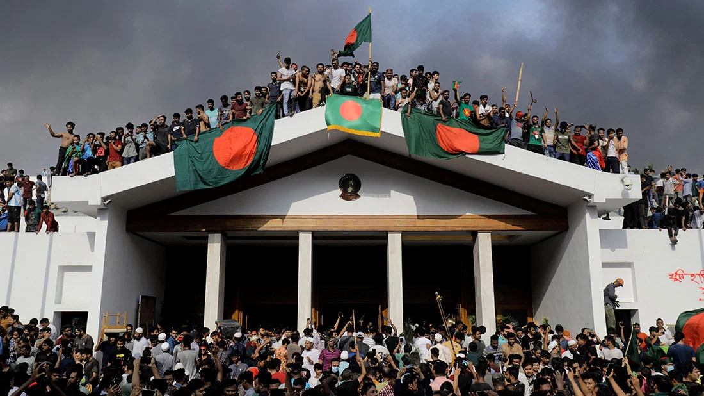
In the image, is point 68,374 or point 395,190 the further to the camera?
point 395,190

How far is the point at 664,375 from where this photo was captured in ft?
22.5

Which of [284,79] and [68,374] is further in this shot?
[284,79]

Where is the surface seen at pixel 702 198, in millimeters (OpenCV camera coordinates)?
(9362, 26, 16484)

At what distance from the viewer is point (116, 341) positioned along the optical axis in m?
10.8

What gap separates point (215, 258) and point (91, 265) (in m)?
3.15

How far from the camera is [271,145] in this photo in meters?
14.0

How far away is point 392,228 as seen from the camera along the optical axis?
50.0 ft

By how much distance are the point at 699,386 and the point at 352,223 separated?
33.2 feet

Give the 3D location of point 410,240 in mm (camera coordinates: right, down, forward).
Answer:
(1667, 1212, 17562)

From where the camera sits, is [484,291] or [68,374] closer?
[68,374]

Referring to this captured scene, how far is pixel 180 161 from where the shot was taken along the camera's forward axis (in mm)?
13945

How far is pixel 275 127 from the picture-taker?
14.1 metres

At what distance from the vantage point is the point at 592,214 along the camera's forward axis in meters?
14.6

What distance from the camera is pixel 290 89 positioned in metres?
14.7

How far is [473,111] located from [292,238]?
5.98m

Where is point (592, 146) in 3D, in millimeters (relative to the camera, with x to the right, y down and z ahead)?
(5870, -1258, 15070)

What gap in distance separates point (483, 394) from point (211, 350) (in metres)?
4.06

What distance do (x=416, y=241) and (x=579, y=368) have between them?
1029cm

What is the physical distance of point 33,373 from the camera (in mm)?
6465

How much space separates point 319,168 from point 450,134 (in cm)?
344
